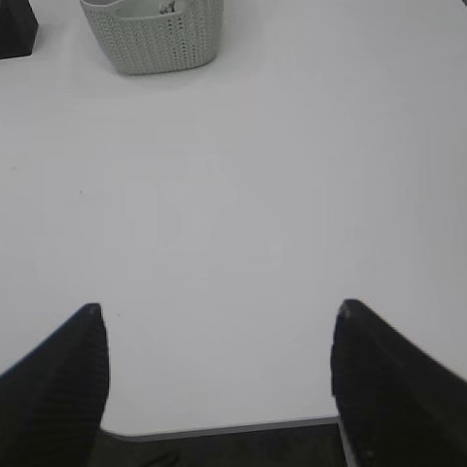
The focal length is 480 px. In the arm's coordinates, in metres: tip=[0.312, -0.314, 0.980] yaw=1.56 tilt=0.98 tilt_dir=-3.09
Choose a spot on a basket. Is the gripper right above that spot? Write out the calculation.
Basket: pixel (143, 41)
Going straight down, the gripper lands at: (243, 435)
Gap right in the picture ≈ -0.088 m
Gap up in the picture ≈ 0.379 m
Picture right, in the arm's axes = (cos(yaw), sin(yaw)) = (cos(1.56), sin(1.56)) = (0.011, 1.000)
Picture up, in the arm's axes = (-sin(yaw), cos(yaw)) = (-1.000, 0.011)
Move = gap right · picture right + gap up · picture up = -0.088 · (0.011, 1.000) + 0.379 · (-1.000, 0.011) = (-0.380, -0.084) m
Target = tip + move = (0.312, -0.314) + (-0.380, -0.084) = (-0.068, -0.398) m
Distance to move = √((-0.380)² + (-0.084)²) = 0.389 m
Lined up (within 0.02 m)? 0.389 ≥ 0.02, so no
